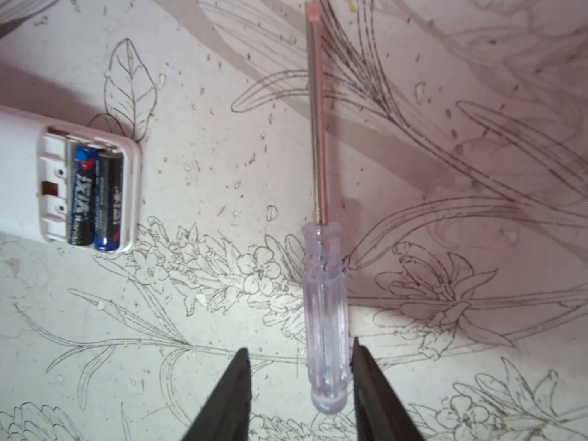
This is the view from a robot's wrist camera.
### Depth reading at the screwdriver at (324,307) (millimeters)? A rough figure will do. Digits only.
116

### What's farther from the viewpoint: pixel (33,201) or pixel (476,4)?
pixel (33,201)

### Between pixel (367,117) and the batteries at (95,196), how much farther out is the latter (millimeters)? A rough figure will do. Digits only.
28

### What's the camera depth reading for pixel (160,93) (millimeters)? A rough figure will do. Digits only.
121

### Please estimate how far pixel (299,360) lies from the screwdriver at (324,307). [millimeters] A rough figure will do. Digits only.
34

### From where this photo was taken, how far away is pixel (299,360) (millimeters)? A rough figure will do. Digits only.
133

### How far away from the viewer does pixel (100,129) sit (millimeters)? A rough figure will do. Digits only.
135

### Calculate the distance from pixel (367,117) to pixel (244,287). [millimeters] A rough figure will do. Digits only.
87

